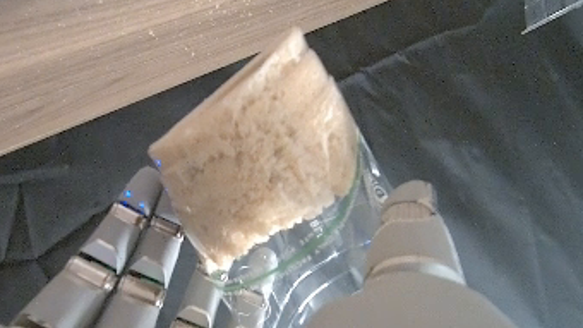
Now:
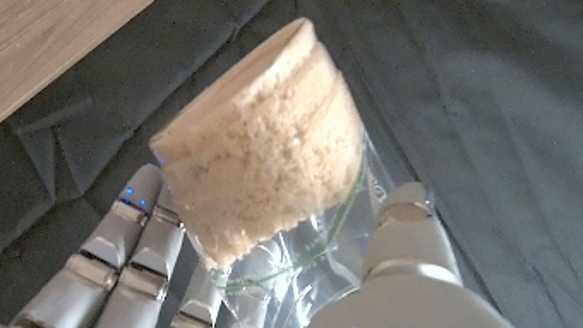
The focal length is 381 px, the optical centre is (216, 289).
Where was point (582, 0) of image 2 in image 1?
[522, 191]
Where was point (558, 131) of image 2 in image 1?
[490, 296]
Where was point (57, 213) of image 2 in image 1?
[3, 272]
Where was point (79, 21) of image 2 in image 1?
[71, 105]
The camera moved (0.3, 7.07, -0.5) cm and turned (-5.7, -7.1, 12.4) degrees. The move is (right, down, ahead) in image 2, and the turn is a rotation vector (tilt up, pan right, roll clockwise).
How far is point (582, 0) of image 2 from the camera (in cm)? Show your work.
In image 1: (522, 191)
Lens distortion: small, but non-square pixels can throw off triangulation
Depth by eye ≈ 62.2 cm
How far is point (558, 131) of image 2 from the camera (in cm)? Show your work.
In image 1: (490, 296)
Lens distortion: small, but non-square pixels can throw off triangulation
Depth by eye ≈ 64.0 cm
